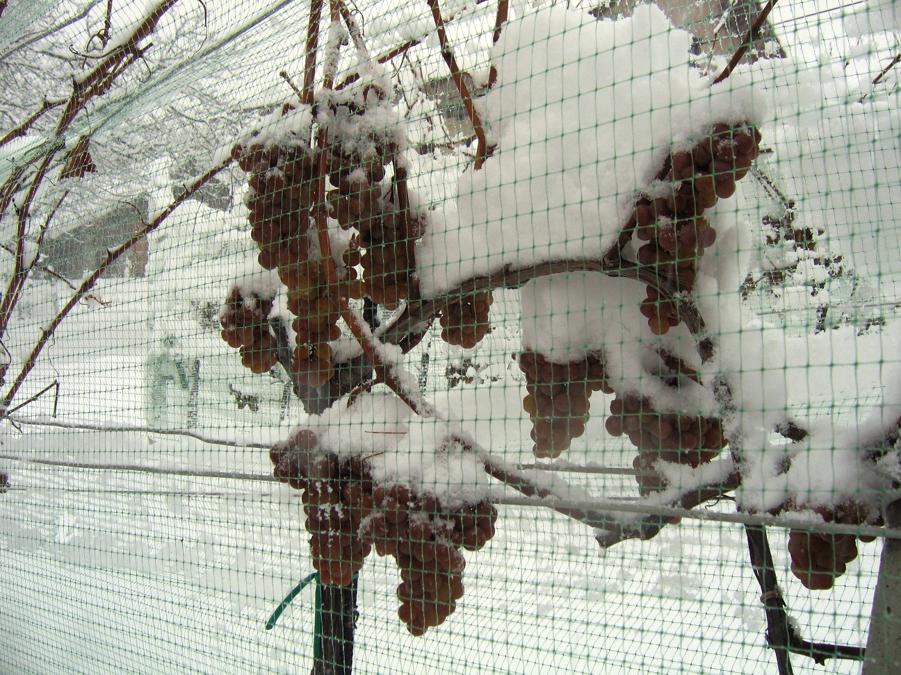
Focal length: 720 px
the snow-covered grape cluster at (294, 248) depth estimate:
45.5 centimetres
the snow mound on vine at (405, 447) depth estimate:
44.0 centimetres
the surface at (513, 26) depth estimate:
43.8 centimetres
